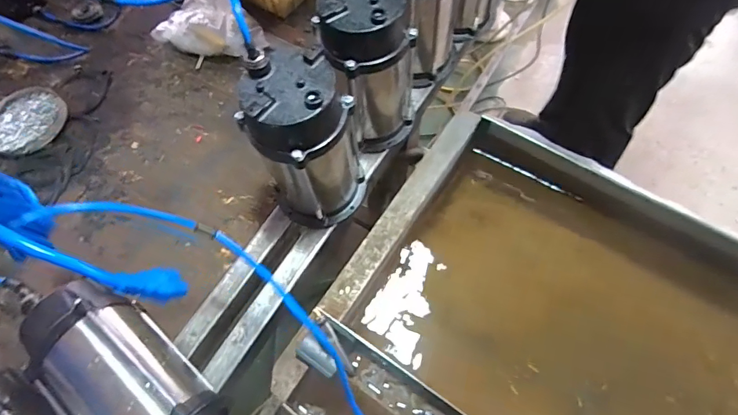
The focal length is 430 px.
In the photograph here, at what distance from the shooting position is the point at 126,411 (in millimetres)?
455

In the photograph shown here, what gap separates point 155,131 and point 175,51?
0.19m

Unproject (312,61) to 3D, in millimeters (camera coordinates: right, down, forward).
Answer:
(-64, -164, 475)

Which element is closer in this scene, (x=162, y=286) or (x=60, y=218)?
(x=162, y=286)

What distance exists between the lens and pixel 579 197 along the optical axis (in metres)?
0.77

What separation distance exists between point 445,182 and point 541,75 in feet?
3.73

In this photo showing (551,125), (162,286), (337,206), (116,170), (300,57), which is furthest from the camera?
(551,125)

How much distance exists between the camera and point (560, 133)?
1.36m

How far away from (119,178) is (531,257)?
0.74m

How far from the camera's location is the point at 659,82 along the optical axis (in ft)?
3.29

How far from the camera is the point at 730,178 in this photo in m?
1.49

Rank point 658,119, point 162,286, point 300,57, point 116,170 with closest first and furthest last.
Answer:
point 162,286 < point 300,57 < point 116,170 < point 658,119

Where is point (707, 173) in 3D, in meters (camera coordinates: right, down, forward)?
(1.146, -0.120, 1.523)

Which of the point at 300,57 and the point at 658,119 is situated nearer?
the point at 300,57

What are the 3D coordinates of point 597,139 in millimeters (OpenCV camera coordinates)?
(640, -193, 1239)

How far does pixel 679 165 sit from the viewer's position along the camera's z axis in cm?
157.1

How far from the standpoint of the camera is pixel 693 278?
0.75 m

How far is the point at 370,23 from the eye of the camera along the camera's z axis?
0.51 meters

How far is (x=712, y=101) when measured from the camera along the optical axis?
164.1 centimetres

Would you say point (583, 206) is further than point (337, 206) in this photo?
Yes

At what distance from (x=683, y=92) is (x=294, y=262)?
1.75m

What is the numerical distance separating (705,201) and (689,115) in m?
0.40

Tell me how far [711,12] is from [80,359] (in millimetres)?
1200
